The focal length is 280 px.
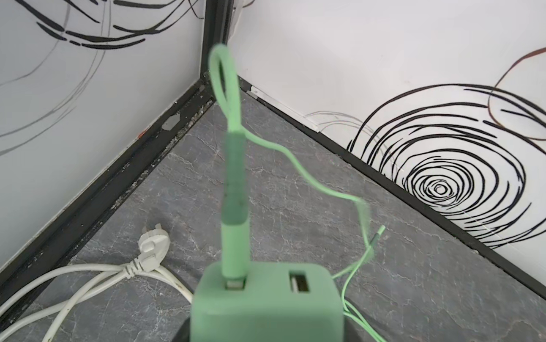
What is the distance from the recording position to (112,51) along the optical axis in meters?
0.293

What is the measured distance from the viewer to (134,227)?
0.329m

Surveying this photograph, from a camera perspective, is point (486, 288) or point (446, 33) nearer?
point (446, 33)

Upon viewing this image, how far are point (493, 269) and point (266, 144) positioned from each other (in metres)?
0.409

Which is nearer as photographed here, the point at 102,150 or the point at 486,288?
the point at 102,150

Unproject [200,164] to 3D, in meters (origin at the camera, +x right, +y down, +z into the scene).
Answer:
(-0.101, -0.008, 0.389)

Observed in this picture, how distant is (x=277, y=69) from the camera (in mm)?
474

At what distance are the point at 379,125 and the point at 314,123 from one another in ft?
0.354

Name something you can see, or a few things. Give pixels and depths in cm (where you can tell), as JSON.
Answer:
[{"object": "thin green cable", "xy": [233, 154]}, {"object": "green cube-shaped plastic charger", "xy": [258, 304], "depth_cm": 7.3}]

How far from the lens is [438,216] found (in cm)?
50.0

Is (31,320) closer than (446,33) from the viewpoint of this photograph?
Yes

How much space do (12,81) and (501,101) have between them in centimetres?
51.1

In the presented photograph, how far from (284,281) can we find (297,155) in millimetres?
371

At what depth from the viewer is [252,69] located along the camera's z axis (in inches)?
19.47

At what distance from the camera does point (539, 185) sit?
0.406 meters

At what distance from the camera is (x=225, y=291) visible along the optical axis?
0.075 metres

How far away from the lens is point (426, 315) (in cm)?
39.5

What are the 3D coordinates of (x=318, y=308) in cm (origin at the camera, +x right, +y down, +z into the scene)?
(1.1, 3.3, 7.3)
